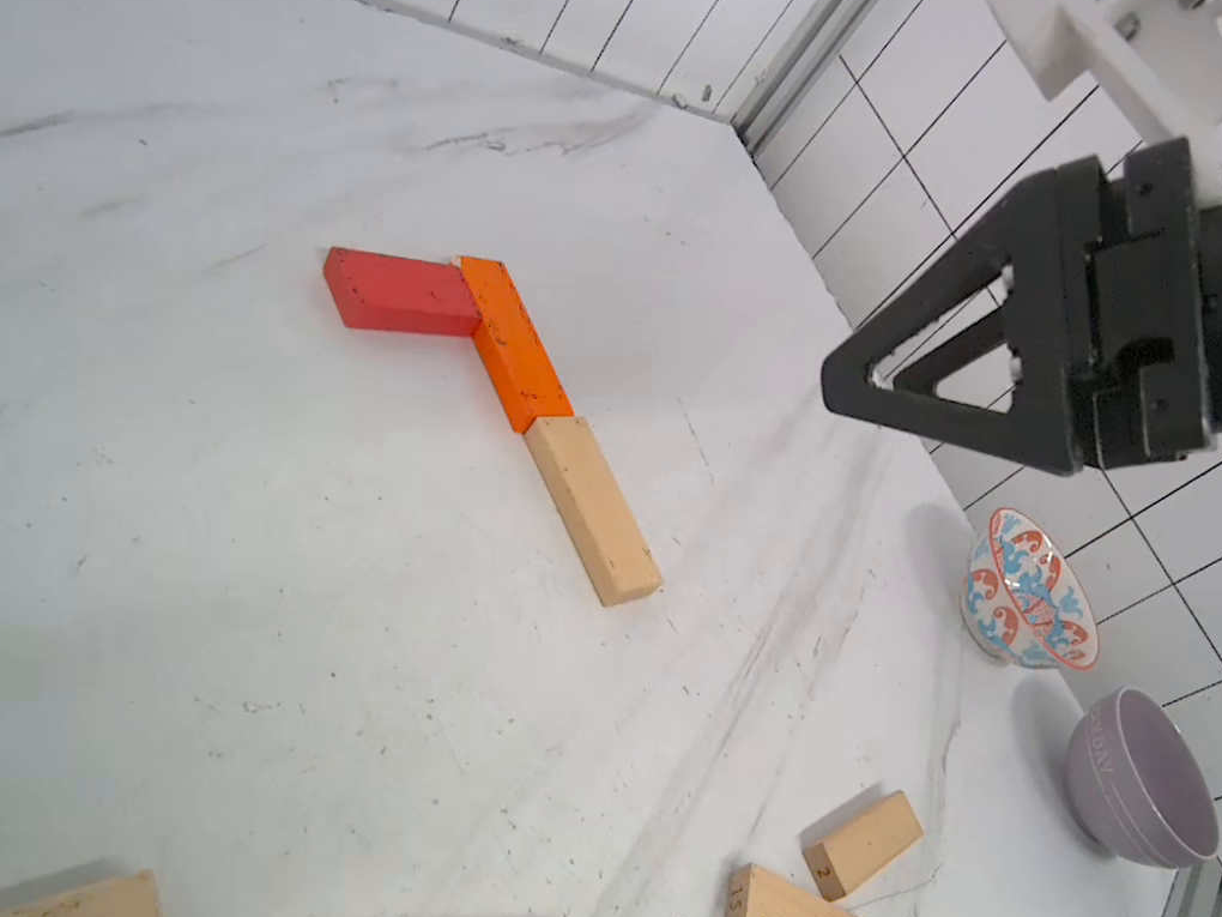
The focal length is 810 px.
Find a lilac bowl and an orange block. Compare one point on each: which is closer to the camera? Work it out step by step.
Lilac bowl: pixel (1117, 753), depth: about 51.2 cm
Orange block: pixel (510, 344), depth: about 38.7 cm
Depths: 38.7 < 51.2
Closer: orange block
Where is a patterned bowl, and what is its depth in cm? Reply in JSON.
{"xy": [1029, 623], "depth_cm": 55.5}
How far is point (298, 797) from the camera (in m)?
0.251
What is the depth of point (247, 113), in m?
0.365
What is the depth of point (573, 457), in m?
0.379
